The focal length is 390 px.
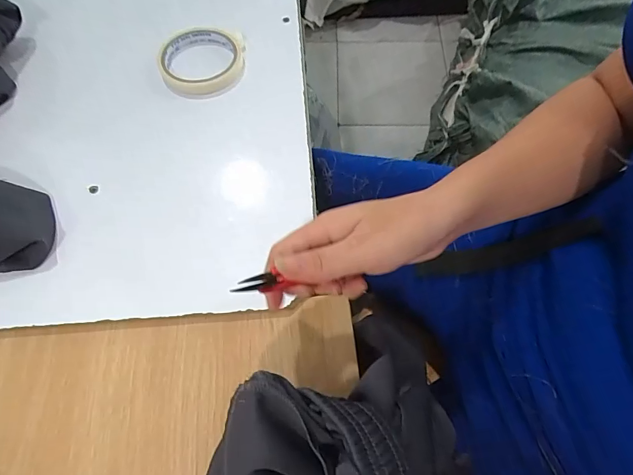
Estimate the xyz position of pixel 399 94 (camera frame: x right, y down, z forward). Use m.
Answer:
(0.314, -0.542, 1.489)

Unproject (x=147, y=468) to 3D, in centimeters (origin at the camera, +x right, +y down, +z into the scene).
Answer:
(-12.9, 17.5, 29.9)

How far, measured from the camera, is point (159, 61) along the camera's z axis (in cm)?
43.2

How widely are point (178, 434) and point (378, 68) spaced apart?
147.7cm

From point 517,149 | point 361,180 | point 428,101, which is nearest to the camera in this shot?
point 517,149

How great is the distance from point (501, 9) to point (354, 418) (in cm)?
110.0

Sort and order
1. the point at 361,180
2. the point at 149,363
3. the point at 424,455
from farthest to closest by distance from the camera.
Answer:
the point at 361,180 > the point at 149,363 > the point at 424,455

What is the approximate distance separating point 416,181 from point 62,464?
41.5 centimetres

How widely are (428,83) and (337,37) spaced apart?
1.277 ft

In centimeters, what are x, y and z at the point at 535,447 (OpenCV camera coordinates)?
(16.7, 16.0, 30.0)

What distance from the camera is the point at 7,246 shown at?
344mm

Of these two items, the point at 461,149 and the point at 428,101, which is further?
the point at 428,101

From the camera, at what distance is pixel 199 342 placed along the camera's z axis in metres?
0.335

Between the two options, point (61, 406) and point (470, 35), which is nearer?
point (61, 406)

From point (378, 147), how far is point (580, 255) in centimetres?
107.0

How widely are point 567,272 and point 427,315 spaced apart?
16.8 centimetres

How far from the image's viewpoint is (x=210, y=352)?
0.331m

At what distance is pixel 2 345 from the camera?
33.5cm

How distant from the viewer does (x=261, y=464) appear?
0.230 metres

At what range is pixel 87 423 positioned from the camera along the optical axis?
312mm

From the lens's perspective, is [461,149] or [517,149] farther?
[461,149]

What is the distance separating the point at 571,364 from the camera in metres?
0.276

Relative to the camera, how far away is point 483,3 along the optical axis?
1.026 meters
